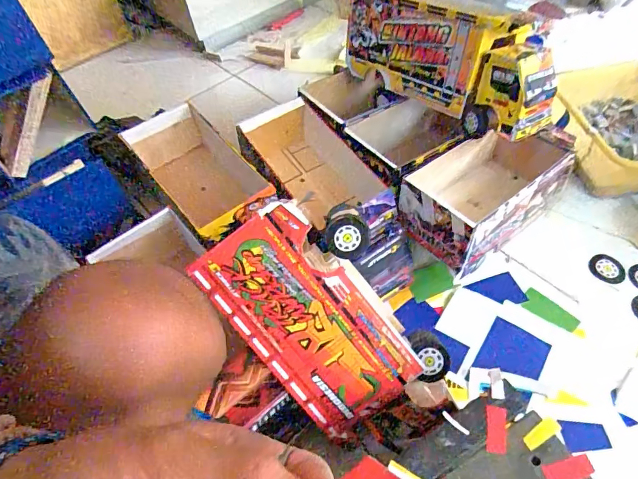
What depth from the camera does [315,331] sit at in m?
0.466

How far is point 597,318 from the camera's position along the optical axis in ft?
2.090

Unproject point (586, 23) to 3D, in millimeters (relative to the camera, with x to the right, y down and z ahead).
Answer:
(721, -579, 1117)

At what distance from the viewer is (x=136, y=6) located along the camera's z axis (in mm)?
1183

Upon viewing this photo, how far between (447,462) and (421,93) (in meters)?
0.521

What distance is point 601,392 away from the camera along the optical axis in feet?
1.870

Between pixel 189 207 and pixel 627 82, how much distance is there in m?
0.868

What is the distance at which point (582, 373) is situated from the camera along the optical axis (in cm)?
58.8

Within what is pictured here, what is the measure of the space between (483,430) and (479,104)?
0.440 meters

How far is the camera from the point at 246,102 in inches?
46.39

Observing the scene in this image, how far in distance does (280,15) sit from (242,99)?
0.840 feet

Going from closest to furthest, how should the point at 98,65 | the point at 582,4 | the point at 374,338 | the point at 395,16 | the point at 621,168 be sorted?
the point at 374,338 → the point at 395,16 → the point at 621,168 → the point at 582,4 → the point at 98,65

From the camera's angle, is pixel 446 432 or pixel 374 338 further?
pixel 374 338

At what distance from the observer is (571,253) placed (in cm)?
70.7

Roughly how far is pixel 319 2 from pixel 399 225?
906 mm

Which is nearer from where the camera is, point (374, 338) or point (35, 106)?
point (374, 338)

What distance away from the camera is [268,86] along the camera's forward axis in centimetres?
114.2

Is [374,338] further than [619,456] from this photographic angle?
No

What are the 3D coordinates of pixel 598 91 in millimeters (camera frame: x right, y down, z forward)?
(559, -296, 829)

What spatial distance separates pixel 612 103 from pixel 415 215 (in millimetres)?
550

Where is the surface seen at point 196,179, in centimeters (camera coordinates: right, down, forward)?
(-21.8, -10.8, 77.5)

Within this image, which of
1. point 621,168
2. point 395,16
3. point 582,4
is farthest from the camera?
point 582,4

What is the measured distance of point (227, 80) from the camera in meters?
1.161
